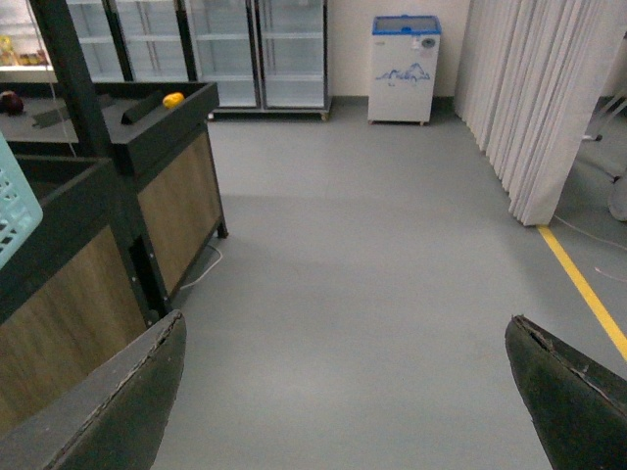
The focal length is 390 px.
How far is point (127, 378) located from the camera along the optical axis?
0.241ft

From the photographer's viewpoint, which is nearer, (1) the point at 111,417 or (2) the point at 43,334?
(1) the point at 111,417

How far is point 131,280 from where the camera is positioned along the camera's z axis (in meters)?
1.05

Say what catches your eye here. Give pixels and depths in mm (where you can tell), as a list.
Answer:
- small yellow fruit [173,99]
- dark display stand [147,148]
- chest freezer [402,68]
- basket [14,206]: 532 mm

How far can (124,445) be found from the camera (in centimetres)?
7.4

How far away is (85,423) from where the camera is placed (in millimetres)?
63

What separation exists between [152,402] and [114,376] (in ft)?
0.04

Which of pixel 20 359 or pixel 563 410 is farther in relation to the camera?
pixel 20 359

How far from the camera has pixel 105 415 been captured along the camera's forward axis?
6.7cm

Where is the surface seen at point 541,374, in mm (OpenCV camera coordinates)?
(50, 30, 85)

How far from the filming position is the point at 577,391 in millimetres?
76

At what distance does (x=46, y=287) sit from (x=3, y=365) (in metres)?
0.15

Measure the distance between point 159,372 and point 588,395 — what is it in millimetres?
86

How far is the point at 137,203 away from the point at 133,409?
3.577ft

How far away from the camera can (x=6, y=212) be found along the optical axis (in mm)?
519

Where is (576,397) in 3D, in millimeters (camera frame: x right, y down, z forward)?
(52, 31, 76)

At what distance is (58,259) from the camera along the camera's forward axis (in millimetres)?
790
